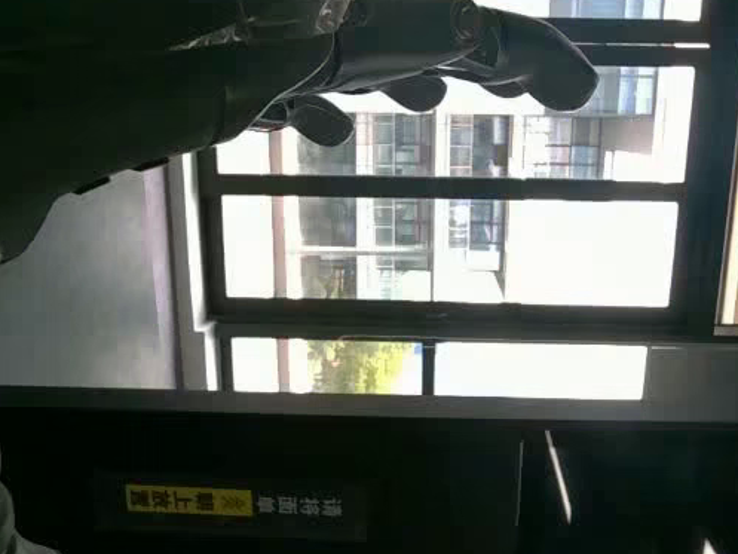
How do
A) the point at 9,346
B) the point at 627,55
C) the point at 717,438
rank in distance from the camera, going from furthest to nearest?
the point at 627,55 > the point at 9,346 > the point at 717,438

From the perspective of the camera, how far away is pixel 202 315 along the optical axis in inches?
120.51

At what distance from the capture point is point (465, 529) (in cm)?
45.9

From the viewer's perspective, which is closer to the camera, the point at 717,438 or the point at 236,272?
the point at 717,438

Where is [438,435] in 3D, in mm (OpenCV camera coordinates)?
(49, 111, 448)

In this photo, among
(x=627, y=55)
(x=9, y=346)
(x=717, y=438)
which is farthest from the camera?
(x=627, y=55)

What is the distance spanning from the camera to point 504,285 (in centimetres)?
294.5

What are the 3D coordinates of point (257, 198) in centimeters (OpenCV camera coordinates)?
(-51.9, -37.2, 307.1)

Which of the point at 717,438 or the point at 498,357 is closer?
the point at 717,438

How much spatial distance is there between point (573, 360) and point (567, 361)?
27 millimetres

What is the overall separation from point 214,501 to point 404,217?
2.542 meters

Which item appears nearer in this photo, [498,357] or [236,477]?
[236,477]

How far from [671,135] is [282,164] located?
1.738 meters

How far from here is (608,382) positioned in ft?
9.375

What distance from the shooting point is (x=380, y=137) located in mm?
2913

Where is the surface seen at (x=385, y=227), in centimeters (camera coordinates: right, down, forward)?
(8.1, -22.9, 299.5)

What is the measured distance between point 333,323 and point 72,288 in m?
2.388

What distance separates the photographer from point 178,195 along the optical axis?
2.907m

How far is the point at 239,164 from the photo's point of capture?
3.049 meters

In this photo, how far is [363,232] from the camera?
301.9 cm

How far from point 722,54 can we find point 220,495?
2.774m

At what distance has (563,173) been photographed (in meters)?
2.793

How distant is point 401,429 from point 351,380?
269.1 centimetres
